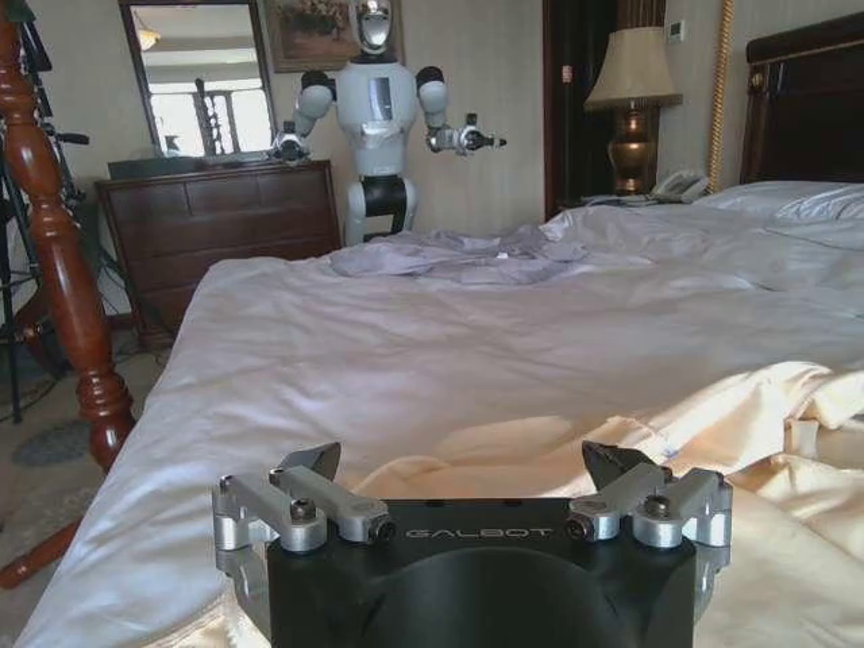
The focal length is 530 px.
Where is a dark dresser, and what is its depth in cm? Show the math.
Position in the image: (223, 230)
Opposite edges: (119, 262), (333, 200)
Size in pixels = sqrt((333 - 119)^2 + (262 - 200)^2) = 223 px
Physical size: about 116.8 cm
Depth = focal length * physical size / size in pixels = 530 * 116.8 / 223 = 277.6 cm
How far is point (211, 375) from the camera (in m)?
0.744
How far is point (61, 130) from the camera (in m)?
2.904
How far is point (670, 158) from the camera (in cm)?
263.2
